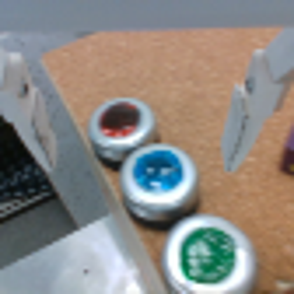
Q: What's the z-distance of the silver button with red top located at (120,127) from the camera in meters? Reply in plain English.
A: It's roughly 0.350 m from the lens.
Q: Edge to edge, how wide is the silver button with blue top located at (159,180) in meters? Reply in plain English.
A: 0.064 m, roughly.
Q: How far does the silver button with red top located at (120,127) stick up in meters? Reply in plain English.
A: I'd say 0.040 m.
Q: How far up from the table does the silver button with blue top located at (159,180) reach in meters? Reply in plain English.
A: Its top is 0.043 m up.
